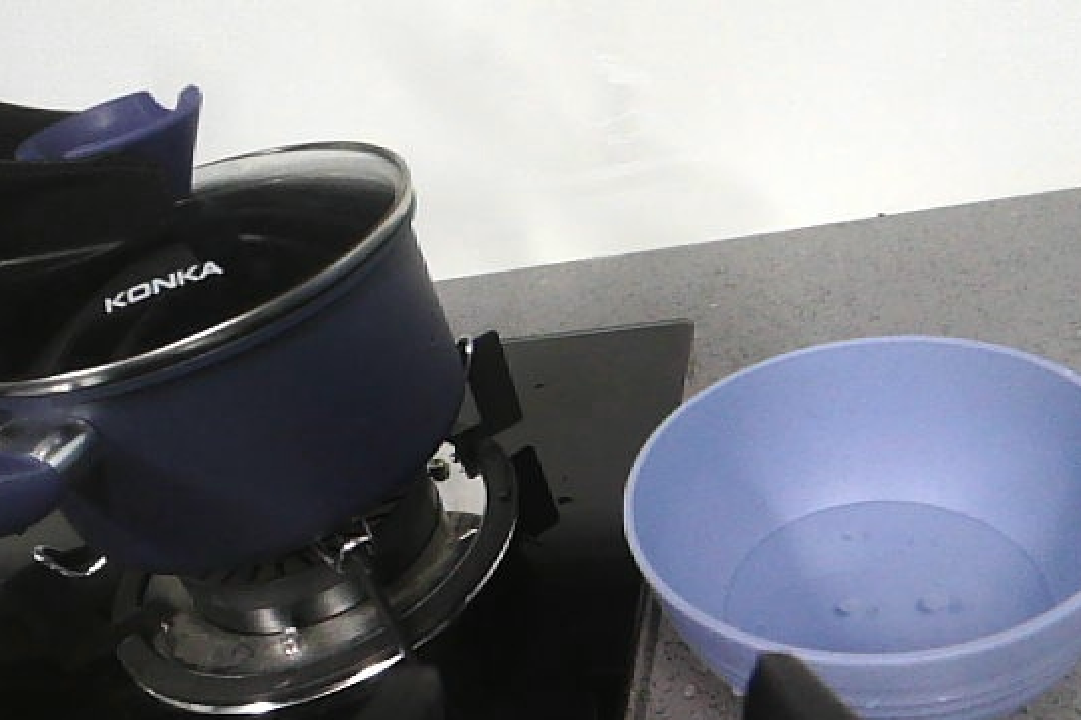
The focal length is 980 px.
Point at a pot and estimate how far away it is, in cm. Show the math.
Position in the image: (244, 377)
Endpoints: (144, 238), (238, 564)
Span in the image = sqrt((238 - 144)**2 + (564 - 238)**2) = 339 px
True span ~ 11.1 cm
Depth = focal length * true span / span in the image = 980 * 11.1 / 339 = 32.1 cm
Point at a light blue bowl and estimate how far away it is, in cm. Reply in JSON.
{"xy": [910, 513], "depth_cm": 36.0}
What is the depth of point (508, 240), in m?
0.629
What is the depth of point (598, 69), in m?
0.557
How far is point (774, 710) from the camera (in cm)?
9.9
